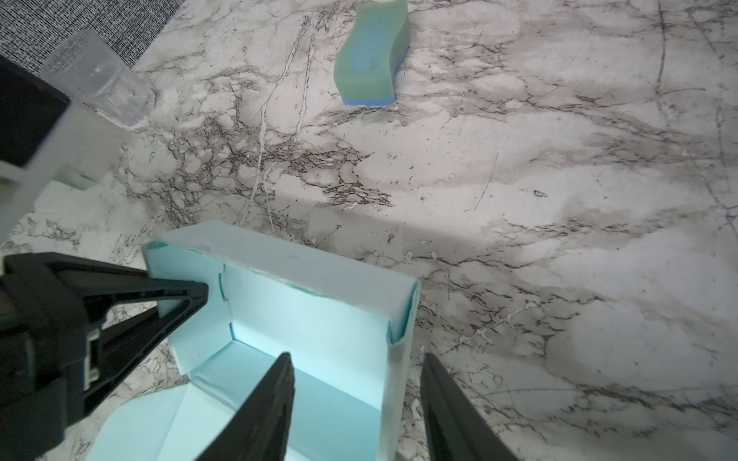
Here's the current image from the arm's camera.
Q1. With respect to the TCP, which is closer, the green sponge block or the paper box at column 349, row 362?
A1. Pretty sure it's the paper box.

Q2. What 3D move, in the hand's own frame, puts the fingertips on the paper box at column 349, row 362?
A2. Move the gripper 0.4 cm left, 6.8 cm down and 5.2 cm forward.

